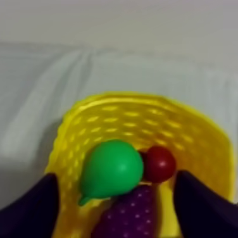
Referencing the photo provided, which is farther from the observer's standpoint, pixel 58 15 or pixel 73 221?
pixel 58 15

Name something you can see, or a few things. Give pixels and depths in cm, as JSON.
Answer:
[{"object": "small red fruit", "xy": [159, 163], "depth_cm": 31.1}, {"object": "green pear", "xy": [111, 170], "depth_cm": 28.9}]

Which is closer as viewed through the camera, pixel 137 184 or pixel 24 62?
pixel 137 184

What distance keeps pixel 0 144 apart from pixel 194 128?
0.937 feet

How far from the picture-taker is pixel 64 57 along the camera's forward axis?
0.437 m

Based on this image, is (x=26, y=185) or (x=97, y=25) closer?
(x=26, y=185)

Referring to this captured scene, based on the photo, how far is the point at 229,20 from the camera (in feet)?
1.210

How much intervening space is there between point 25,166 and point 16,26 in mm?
273

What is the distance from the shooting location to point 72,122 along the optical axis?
26.4 centimetres

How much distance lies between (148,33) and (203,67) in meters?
0.127

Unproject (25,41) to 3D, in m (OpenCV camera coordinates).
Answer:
(-0.187, -0.157, 0.452)

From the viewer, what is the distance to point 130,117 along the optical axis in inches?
11.77

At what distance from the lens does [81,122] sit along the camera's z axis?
0.920 feet

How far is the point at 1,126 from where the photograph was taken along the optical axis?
0.367 meters

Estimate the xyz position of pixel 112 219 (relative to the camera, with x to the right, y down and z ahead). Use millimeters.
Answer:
(-7, 120, 275)

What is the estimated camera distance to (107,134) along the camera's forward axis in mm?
313

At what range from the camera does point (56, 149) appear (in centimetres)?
24.3

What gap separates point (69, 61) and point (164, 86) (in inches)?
6.95
